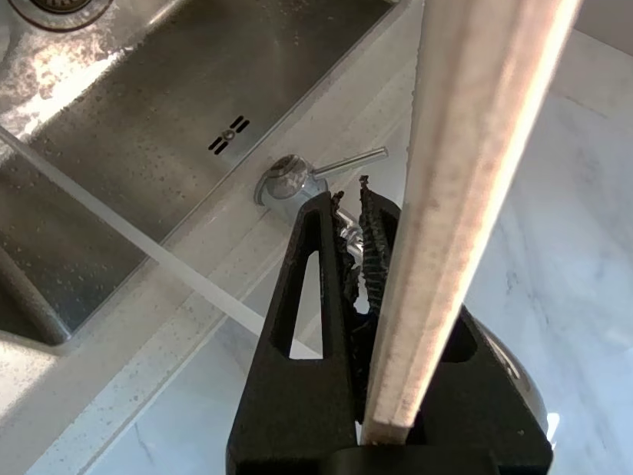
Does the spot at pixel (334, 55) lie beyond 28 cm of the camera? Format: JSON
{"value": true}
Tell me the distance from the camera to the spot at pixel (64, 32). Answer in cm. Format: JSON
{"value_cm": 46.7}
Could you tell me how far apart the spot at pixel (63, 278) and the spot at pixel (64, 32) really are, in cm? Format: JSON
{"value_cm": 23.7}
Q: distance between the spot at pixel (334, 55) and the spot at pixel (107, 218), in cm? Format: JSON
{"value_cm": 29.3}
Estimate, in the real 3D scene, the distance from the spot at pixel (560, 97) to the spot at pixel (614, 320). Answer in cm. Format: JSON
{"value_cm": 27.1}
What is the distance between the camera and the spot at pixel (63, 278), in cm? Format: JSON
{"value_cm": 46.4}
